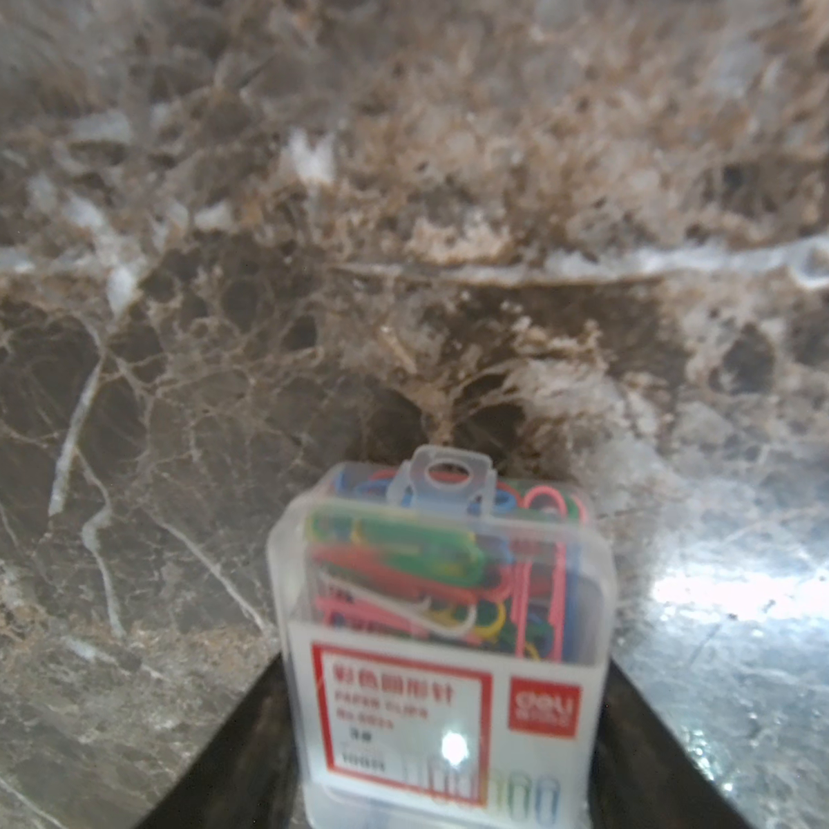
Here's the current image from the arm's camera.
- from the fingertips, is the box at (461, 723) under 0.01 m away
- No
